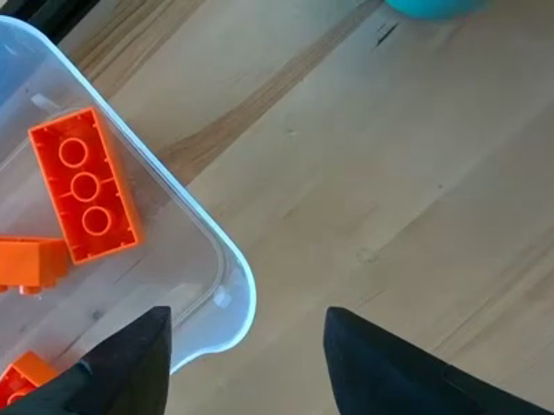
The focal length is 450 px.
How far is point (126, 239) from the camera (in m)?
0.206
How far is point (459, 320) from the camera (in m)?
0.219
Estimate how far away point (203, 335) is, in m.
0.226
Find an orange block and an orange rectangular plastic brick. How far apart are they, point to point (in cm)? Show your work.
Orange block: pixel (29, 371), depth: about 21.7 cm
Orange rectangular plastic brick: pixel (88, 188), depth: about 20.4 cm
Difference in the image plane: about 9.3 cm
Depth difference = 21.7 - 20.4 = 1.3 cm
Distance = sqrt(difference in the image plane^2 + depth difference^2) = sqrt(9.3^2 + 1.3^2) = 9.4 cm
